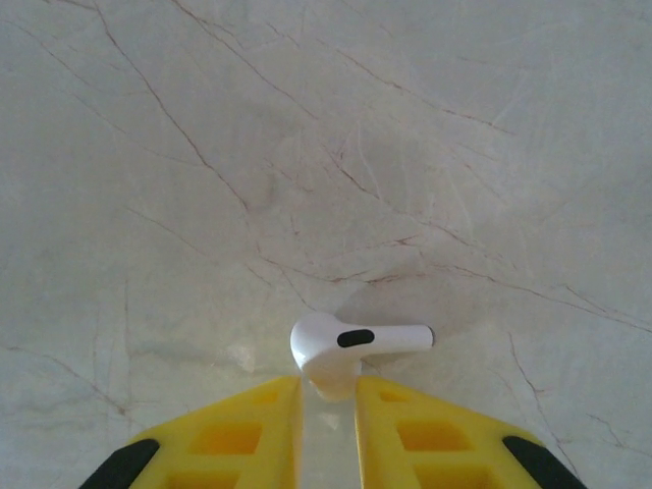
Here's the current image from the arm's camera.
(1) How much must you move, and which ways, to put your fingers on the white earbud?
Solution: 0.0 centimeters to the right, 1.1 centimeters up, 0.4 centimeters forward.
